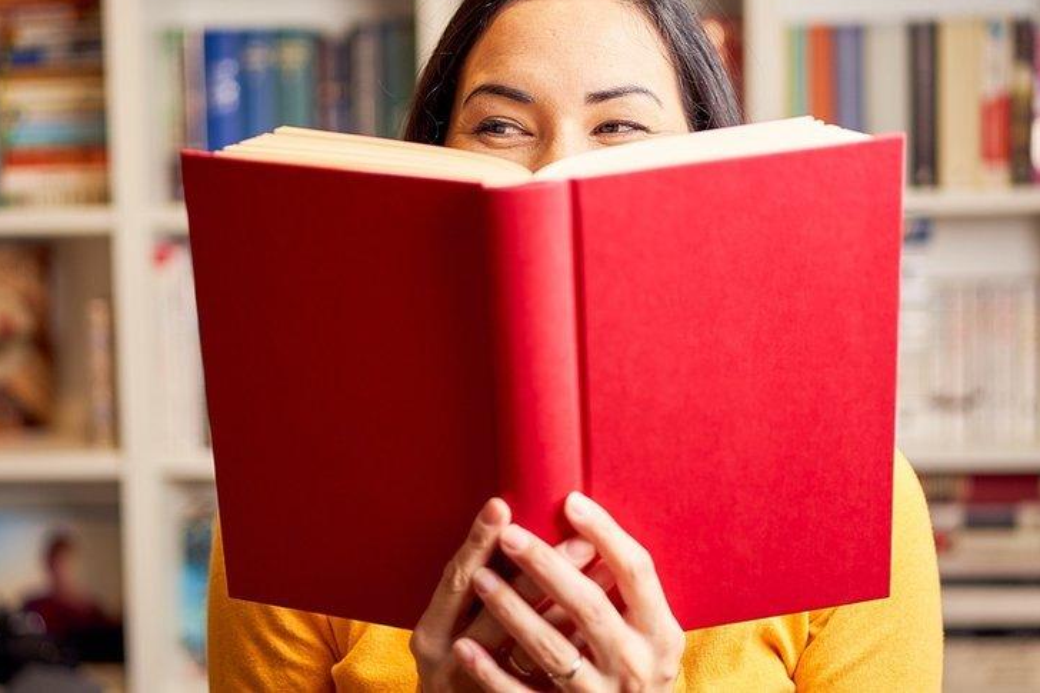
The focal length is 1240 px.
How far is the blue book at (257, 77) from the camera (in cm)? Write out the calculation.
Edge pixels: (257, 30), (261, 133)
True size ~ 16.6 cm
Size in the image = sqrt((261 - 257)**2 + (133 - 30)**2) = 103 px
Distance from the camera = focal length * true size / size in the image = 1240 * 16.6 / 103 = 199.8 cm
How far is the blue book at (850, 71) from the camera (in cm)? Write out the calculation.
Edge pixels: (849, 25), (848, 128)
True size ~ 16.1 cm
Size in the image = sqrt((849 - 848)**2 + (128 - 25)**2) = 103 px
Distance from the camera = focal length * true size / size in the image = 1240 * 16.1 / 103 = 193.8 cm
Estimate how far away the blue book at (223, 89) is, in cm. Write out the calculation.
Edge pixels: (218, 29), (222, 148)
True size ~ 19.1 cm
Size in the image = sqrt((222 - 218)**2 + (148 - 29)**2) = 119 px
Distance from the camera = focal length * true size / size in the image = 1240 * 19.1 / 119 = 199.0 cm
